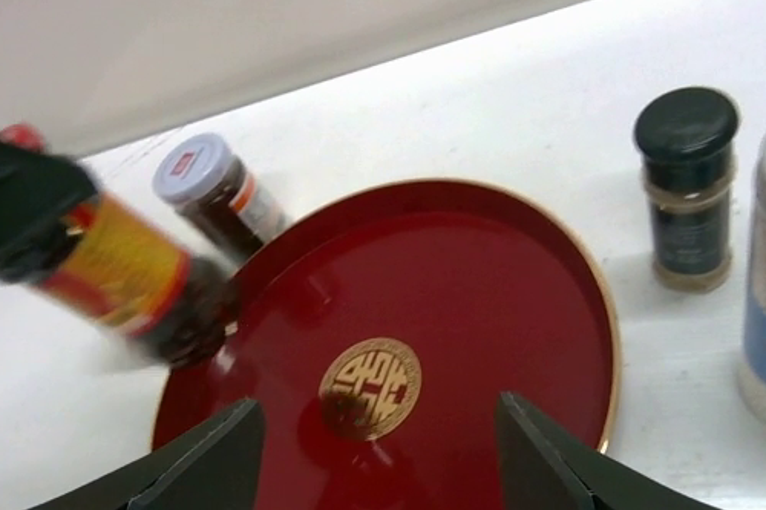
Operator: Which way is the black cap at pixel (687, 127), left or right of the gripper jaws?
Robot: right
Operator: Is the separation between the round red lacquer tray at pixel (417, 299) and the tool tip below 0.1m?
Robot: nope
Operator: How far ahead of your fingertips is the black cap at pixel (687, 127), counting only the way the gripper faces, in m?
Robot: approx. 0.145m
